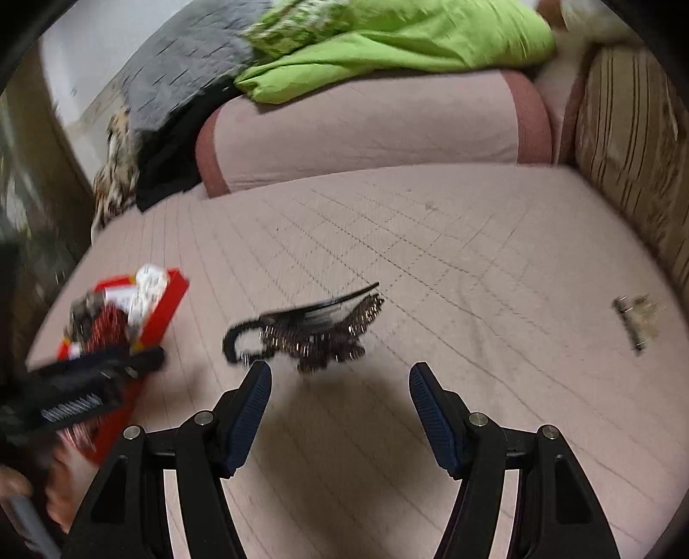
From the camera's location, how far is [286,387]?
0.662ft

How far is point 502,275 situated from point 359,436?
7.62 inches

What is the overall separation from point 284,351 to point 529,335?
8.16 inches

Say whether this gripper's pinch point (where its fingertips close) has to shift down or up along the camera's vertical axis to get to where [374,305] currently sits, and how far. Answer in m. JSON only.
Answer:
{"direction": "up", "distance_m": 0.029}

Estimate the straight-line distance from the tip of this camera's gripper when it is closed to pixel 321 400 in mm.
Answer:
74

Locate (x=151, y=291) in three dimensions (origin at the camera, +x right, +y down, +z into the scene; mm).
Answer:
(-233, -7, 267)

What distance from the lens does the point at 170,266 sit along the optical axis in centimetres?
36.6

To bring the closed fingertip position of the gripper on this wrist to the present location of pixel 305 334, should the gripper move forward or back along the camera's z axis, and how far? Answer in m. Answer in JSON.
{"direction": "forward", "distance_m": 0.065}

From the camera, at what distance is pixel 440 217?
0.296 meters

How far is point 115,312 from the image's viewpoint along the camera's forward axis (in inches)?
9.13

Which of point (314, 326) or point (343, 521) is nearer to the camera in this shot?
point (343, 521)

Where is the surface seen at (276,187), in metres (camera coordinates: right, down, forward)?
(-0.120, -0.208, 0.461)

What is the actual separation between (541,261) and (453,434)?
0.808ft

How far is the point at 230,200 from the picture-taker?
486 millimetres

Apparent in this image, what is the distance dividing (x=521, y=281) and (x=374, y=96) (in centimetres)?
40.2

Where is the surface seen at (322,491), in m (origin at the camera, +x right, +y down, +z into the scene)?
(-0.012, 0.129, 0.142)

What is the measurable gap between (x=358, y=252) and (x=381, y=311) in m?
0.085

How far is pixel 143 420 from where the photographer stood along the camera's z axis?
193 mm

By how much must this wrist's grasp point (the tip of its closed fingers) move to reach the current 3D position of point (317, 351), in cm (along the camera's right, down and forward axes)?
(-1.8, 0.4, 6.3)

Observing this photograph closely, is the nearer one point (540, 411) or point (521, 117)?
point (540, 411)

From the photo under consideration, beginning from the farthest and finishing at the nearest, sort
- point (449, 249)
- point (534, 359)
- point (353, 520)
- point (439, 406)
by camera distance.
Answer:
point (449, 249) > point (534, 359) > point (353, 520) > point (439, 406)

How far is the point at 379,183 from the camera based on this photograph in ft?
1.264

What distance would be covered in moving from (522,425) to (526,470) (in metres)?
0.110

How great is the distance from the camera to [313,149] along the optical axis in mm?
455

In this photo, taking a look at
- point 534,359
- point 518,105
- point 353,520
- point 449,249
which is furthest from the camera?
point 518,105

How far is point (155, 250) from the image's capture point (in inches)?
16.72
